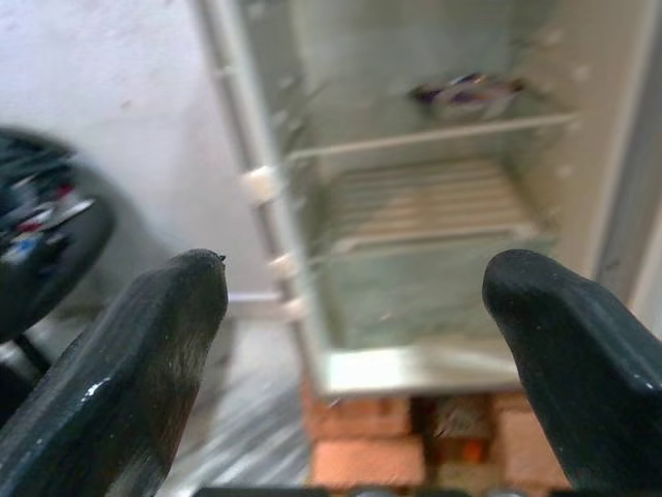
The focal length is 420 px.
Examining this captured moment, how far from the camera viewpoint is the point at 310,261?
656mm

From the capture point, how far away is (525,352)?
86 mm

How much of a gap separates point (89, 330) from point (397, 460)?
0.822m

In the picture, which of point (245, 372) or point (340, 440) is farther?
point (245, 372)

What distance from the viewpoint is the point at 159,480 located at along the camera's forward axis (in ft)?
0.235

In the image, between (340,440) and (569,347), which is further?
(340,440)

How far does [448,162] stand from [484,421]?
20.66 inches

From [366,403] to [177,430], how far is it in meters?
0.743

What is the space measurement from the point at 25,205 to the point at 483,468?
102.5 cm

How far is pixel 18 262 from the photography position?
0.749m

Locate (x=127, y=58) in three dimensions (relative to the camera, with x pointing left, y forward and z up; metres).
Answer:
(0.414, 0.846, 0.380)

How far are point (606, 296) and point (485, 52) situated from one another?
0.788m

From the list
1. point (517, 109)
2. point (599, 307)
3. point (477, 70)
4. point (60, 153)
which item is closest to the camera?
point (599, 307)

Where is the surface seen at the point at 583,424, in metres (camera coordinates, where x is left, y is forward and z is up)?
(-0.041, 0.070, -0.029)

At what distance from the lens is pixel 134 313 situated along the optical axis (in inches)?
2.66

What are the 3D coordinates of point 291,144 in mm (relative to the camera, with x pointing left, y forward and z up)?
(60, 589, 144)

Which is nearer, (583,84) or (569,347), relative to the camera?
(569,347)

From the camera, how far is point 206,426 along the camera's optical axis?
95.4 cm

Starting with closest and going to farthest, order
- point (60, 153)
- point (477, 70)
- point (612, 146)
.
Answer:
point (612, 146)
point (477, 70)
point (60, 153)

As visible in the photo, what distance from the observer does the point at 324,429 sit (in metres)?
0.811

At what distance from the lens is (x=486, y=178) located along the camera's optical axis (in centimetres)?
76.8

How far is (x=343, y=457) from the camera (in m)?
0.794

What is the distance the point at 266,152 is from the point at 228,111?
0.205ft
